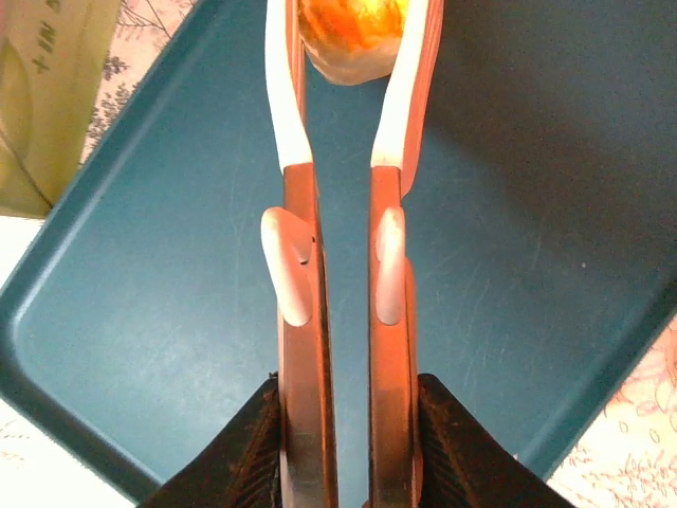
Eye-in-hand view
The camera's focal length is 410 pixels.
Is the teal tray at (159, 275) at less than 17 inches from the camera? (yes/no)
Yes

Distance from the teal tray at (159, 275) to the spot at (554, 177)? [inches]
8.0 inches

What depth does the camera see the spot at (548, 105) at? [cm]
19.8 centimetres

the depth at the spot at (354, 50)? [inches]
4.7 inches

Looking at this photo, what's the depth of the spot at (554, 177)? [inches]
7.8 inches

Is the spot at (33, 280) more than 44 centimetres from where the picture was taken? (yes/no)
No

